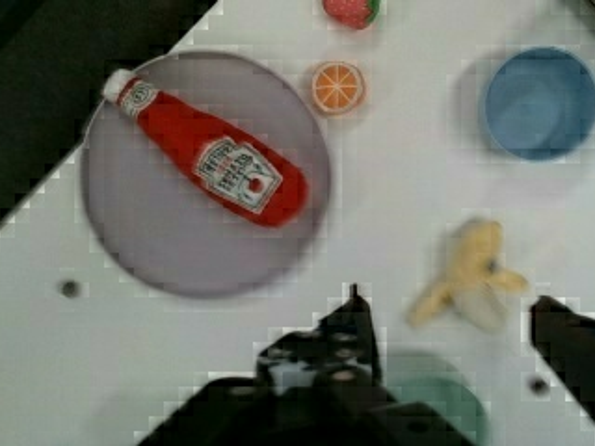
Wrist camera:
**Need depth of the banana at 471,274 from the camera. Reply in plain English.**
I'd estimate 56.4 cm.

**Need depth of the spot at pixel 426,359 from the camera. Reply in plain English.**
I'd estimate 57.1 cm.

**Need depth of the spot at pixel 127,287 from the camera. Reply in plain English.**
I'd estimate 59.6 cm.

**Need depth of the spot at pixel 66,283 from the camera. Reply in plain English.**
I'd estimate 59.9 cm.

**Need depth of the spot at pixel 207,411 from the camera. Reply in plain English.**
I'd estimate 10.0 cm.

